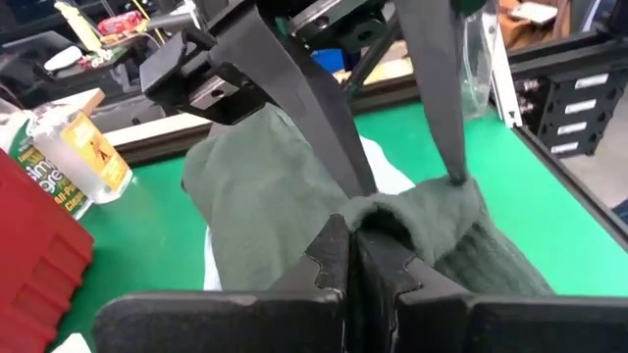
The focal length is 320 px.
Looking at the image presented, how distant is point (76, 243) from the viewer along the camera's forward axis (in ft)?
1.276

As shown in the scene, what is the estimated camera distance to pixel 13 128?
43.0 cm

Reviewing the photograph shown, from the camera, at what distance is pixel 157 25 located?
77.6 centimetres

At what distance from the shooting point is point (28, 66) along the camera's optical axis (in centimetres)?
41.8

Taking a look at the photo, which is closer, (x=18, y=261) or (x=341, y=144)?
(x=341, y=144)

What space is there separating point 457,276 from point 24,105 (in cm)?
55.4

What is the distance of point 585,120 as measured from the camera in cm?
52.7

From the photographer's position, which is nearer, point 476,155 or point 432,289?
point 432,289

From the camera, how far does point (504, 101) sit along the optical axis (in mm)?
426

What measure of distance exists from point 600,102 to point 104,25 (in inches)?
81.70

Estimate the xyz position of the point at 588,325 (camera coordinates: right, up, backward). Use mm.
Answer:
(29, -16, -34)

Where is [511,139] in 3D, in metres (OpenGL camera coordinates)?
(0.248, 0.051, -0.401)

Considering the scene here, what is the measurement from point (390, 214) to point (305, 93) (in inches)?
2.10

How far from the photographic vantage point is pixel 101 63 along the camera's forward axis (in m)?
1.493

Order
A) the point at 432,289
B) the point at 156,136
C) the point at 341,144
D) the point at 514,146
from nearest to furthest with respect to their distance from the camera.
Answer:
the point at 432,289 → the point at 341,144 → the point at 514,146 → the point at 156,136

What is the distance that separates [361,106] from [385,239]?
1.499 ft

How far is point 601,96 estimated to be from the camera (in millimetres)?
499

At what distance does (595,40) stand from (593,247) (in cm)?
39.4

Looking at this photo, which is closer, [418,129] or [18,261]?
[18,261]

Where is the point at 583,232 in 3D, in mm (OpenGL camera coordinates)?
(246, -49, -290)

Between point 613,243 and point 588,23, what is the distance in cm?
74.9

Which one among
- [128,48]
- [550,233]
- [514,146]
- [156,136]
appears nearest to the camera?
[550,233]

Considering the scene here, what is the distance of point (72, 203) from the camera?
486 mm
